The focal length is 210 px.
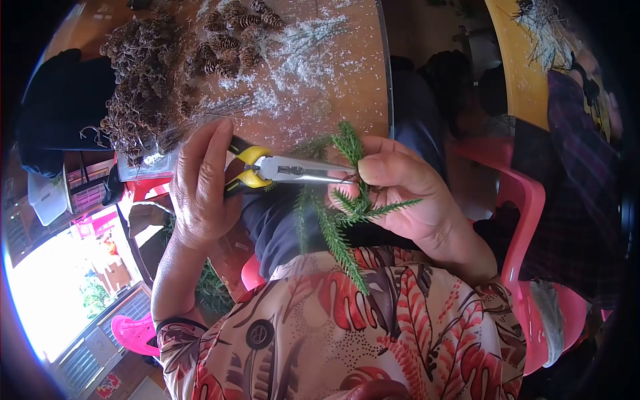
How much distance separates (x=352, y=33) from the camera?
19.3cm

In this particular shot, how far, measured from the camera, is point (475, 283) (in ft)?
0.639

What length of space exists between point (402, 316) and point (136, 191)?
866 millimetres

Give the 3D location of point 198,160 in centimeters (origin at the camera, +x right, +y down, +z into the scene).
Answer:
(-9.4, -3.6, 14.0)

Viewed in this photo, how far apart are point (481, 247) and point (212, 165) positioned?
29.9 centimetres

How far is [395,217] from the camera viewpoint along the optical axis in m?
0.173

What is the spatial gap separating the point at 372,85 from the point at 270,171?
0.175 m

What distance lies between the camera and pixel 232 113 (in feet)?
0.889

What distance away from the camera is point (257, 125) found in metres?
0.269

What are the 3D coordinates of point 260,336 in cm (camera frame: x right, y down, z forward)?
(-6.3, 14.5, 18.8)

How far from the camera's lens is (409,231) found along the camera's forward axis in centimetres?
17.1

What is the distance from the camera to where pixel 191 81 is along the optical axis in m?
0.268

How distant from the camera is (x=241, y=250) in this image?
53.1 cm

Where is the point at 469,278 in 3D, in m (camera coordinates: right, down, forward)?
(0.192, 0.092, 0.194)

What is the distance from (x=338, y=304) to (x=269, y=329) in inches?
3.25

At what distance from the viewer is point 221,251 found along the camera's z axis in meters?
0.473
